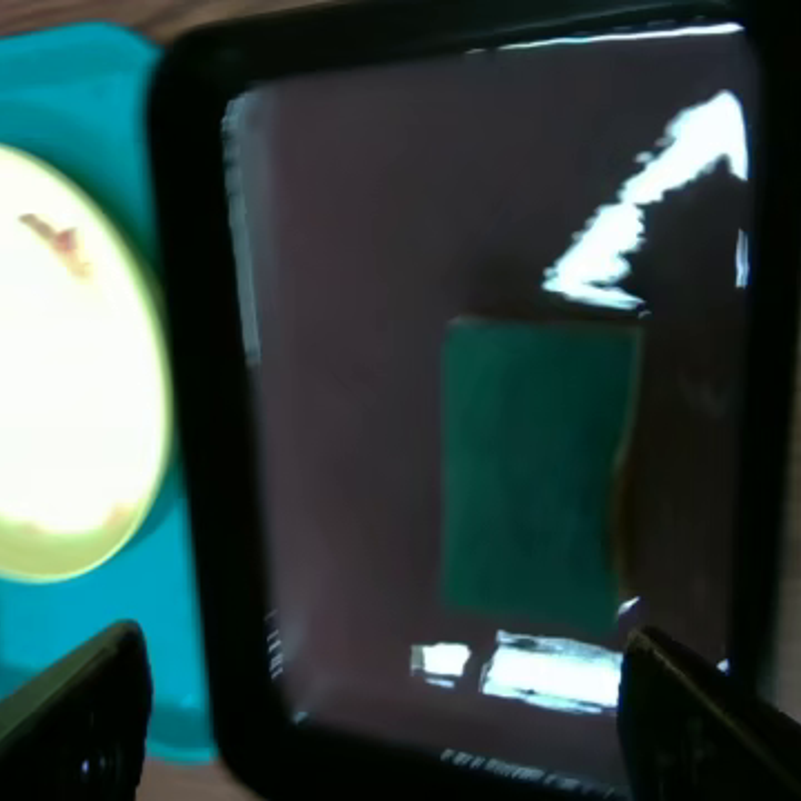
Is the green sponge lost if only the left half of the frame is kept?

yes

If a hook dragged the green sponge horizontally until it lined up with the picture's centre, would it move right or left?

left

